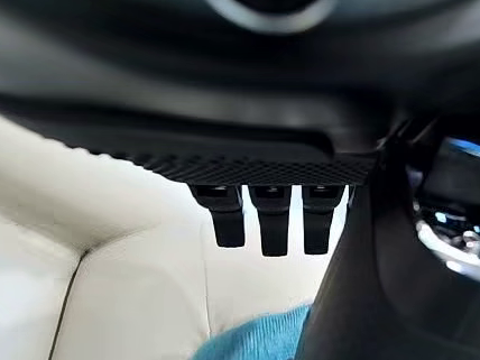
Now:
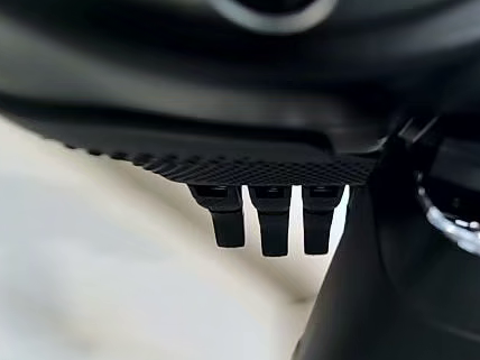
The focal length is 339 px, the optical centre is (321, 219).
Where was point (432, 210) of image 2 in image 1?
moved
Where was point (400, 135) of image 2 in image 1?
on the gripper
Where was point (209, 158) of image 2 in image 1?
on the gripper
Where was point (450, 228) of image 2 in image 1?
moved
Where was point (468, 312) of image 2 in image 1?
on the gripper
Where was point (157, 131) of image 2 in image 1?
on the gripper
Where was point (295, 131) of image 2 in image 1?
on the gripper
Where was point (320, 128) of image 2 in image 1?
on the gripper
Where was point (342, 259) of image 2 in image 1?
on the gripper
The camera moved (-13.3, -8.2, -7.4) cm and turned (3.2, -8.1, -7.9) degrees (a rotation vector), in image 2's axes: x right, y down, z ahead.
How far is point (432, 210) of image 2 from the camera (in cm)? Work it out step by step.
In image 1: it moved, so can't triangulate
Depth by eye ~ 6.4 cm
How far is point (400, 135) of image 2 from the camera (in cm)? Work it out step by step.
In image 1: it moves with the camera, so can't triangulate
Depth by eye ~ 6.5 cm
